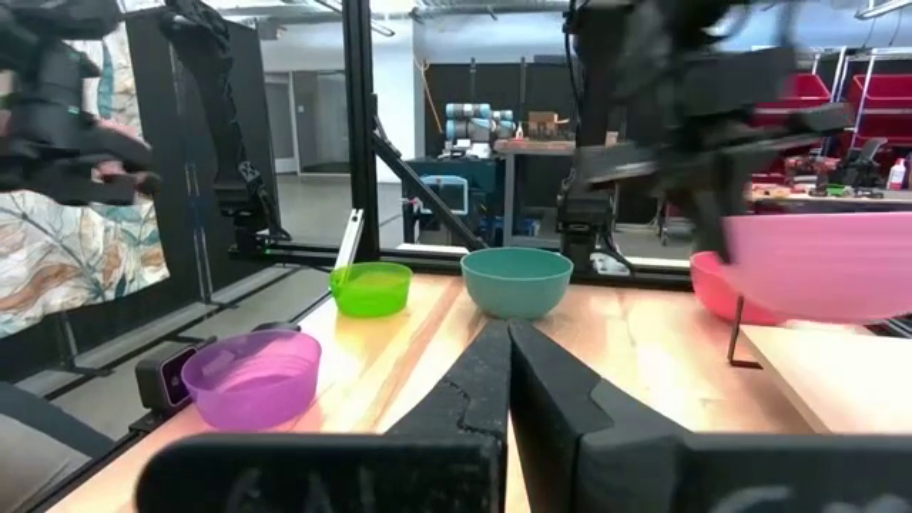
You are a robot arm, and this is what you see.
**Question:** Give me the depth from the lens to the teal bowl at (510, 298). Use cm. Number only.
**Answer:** 57.1

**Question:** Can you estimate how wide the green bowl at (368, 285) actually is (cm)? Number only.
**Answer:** 10.4

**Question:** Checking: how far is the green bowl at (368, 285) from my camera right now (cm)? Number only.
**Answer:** 66.1

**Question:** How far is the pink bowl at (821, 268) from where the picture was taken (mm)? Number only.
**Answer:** 297

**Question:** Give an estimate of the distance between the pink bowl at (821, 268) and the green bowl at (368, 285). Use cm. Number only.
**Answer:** 51.8

